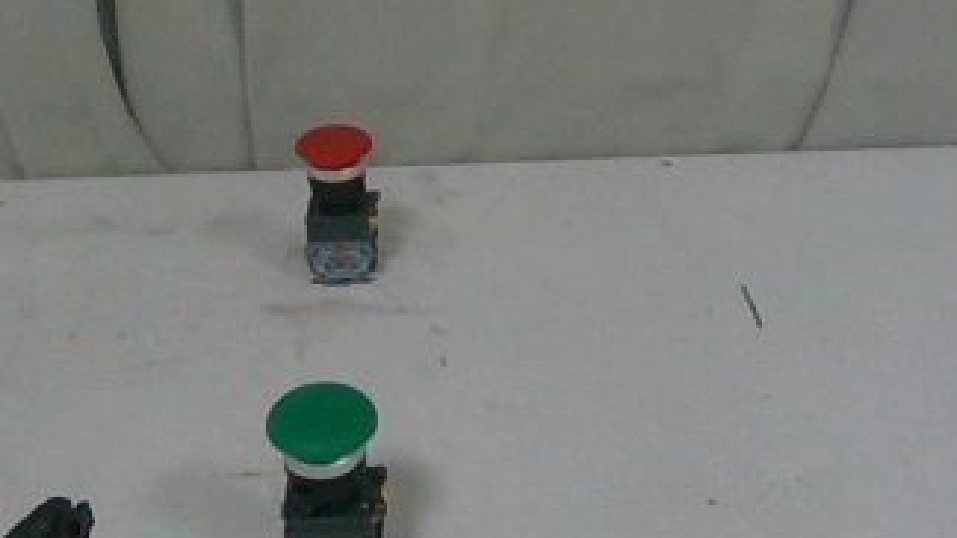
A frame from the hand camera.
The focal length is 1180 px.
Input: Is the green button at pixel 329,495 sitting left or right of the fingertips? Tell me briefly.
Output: Easy: left.
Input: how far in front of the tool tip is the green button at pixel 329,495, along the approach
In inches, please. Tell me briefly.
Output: Roughly 8.9 in ahead of the tips.
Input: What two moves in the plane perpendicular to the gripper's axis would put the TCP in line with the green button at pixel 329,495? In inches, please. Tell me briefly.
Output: Shift 1.7 in left and 8.1 in down.
